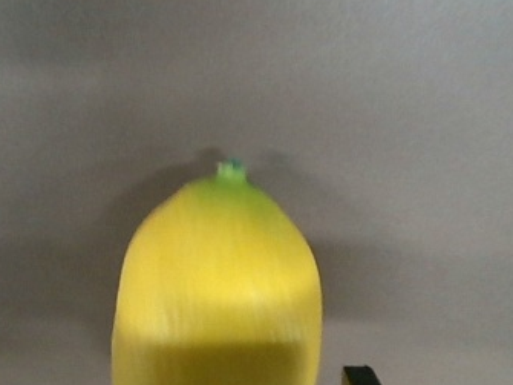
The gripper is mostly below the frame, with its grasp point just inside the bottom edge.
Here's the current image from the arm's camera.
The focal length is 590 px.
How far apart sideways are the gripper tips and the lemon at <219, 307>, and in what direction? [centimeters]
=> 1.4cm to the right.
